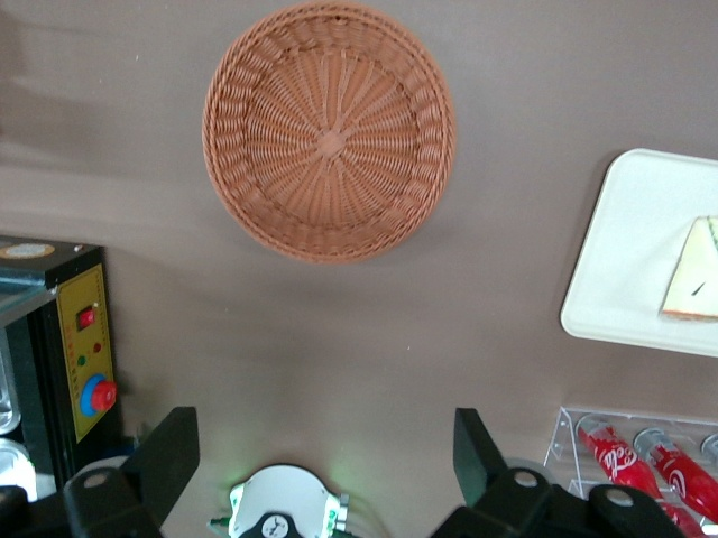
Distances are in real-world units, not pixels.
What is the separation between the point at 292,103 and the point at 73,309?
1.241 feet

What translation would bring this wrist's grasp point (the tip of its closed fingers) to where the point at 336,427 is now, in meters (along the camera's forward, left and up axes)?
(0.537, 0.030, -0.194)

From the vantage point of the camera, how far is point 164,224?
0.595 m

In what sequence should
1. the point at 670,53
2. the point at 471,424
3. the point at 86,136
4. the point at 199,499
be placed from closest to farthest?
the point at 471,424
the point at 670,53
the point at 86,136
the point at 199,499

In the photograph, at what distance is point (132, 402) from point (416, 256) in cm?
50.8

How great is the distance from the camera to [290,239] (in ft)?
1.813

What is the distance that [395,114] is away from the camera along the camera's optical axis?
0.534 meters

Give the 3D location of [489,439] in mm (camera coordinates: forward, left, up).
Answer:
(125, -37, -48)

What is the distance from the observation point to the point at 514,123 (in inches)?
21.36

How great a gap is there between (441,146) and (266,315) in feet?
1.112

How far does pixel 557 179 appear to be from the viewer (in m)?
0.564

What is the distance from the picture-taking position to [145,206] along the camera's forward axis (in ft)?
1.925

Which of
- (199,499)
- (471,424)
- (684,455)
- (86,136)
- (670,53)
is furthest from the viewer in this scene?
(199,499)

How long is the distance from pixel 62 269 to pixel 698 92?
2.620 ft

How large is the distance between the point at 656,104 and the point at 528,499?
60.2cm

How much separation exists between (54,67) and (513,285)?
0.655 metres

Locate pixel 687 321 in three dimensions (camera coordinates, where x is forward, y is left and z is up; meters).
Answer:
(0.624, -0.470, -0.067)

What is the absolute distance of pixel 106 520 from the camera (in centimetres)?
8.6

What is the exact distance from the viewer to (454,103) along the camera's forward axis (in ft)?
1.757

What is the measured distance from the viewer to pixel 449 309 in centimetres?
62.8

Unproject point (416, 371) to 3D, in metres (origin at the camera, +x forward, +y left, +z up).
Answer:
(0.663, -0.083, -0.147)

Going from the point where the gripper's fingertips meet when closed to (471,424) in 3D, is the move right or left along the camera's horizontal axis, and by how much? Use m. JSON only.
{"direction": "right", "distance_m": 0.045}

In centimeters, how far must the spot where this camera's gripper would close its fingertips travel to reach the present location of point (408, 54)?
44.0

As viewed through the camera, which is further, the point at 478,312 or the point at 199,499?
the point at 199,499

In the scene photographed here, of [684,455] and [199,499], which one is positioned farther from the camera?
[199,499]

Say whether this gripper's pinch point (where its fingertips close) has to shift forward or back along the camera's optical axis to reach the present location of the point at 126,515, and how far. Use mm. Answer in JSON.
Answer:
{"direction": "back", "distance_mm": 77}
